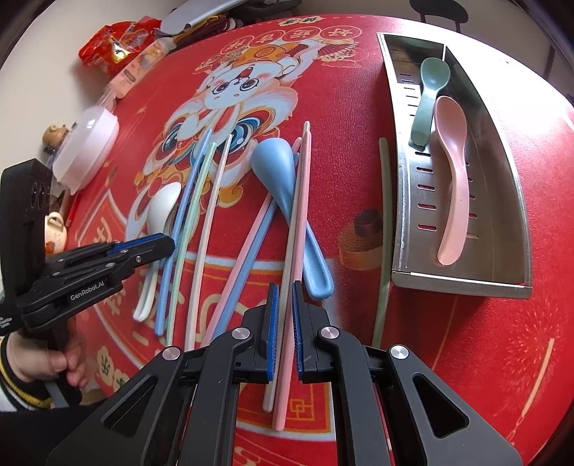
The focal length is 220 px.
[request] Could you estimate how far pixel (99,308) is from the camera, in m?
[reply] Depth: 0.21 m.
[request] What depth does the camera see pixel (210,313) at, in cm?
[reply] Roughly 16 cm from the viewpoint.
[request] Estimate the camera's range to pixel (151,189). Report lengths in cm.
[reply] It's roughly 24 cm from the lens.
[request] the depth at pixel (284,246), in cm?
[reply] The camera is 16 cm from pixel (284,246).
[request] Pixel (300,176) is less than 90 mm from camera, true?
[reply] no
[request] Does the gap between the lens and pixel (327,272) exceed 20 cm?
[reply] no
